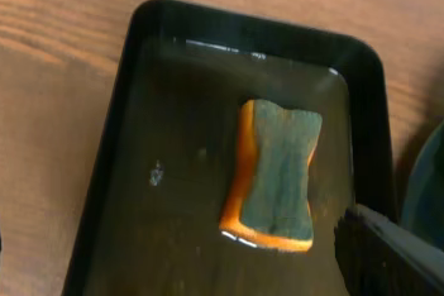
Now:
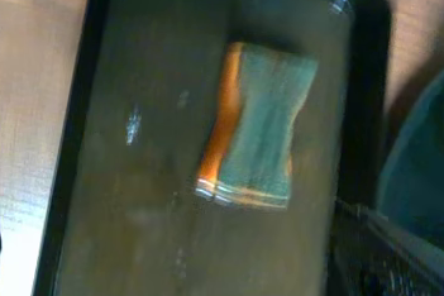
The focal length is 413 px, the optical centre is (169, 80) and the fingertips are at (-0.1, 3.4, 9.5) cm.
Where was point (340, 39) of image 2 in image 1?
[340, 103]
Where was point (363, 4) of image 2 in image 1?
[355, 68]
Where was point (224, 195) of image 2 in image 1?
[248, 238]
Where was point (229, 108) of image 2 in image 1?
[247, 154]
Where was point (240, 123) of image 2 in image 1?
[259, 167]
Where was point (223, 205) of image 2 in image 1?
[247, 248]
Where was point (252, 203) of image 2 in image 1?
[276, 246]
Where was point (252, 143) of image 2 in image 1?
[271, 187]
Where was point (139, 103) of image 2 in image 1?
[161, 156]
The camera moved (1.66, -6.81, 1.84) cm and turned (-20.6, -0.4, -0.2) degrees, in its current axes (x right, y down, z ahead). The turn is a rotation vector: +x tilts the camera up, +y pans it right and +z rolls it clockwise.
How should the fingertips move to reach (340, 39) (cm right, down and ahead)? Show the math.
Same point in image 1: (340, 103)
Lens distortion: small
With the camera's turn undone = (340, 103) rotated by (20.6, 0.4, 0.2) degrees = (352, -49)
Parallax in y = -49 − 39 = -88 px
Pixels from centre = -49 − 80 = -129 px
Depth = (focal length × move down − pixels from centre × move ahead) / parallax = (413 × (-6.81) − (-129) × 1.84) / (-88) = (-2812.53 − (-237.36)) / (-88) = -2575.17 / (-88) = 29.3 cm
Right of the camera = (x − centre x) × depth / focal length = (340 − 169) × 29.3 / 413 = 12.1 cm
Down from the camera = (y − centre y) × depth / focal length = (39 − 80) × 29.3 / 413 = -2.9 cm
From the fingertips = (right, down, depth) − fingertips = (12.1, -2.9, 29.3) − (-0.1, 3.4, 9.5) = (12.2, -6.3, 19.8) cm
Would closing now pinch that exact spot? no
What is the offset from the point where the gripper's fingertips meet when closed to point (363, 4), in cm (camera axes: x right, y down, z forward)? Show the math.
Same point in image 1: (355, 68)
Lens distortion: small
With the camera's turn undone = (355, 68) rotated by (20.6, 0.4, 0.2) degrees = (374, -89)
Parallax in y = -89 − 4 = -93 px
Pixels from centre = -89 − 80 = -169 px
Depth = (focal length × move down − pixels from centre × move ahead) / parallax = (413 × (-6.81) − (-169) × 1.84) / (-93) = (-2812.53 − (-310.96)) / (-93) = -2501.57 / (-93) = 26.9 cm
Right of the camera = (x − centre x) × depth / focal length = (363 − 169) × 26.9 / 413 = 12.6 cm
Down from the camera = (y − centre y) × depth / focal length = (4 − 80) × 26.9 / 413 = -5.0 cm
From the fingertips = (right, down, depth) − fingertips = (12.6, -5.0, 26.9) − (-0.1, 3.4, 9.5) = (12.7, -8.4, 17.4) cm
Would closing now pinch that exact spot? no
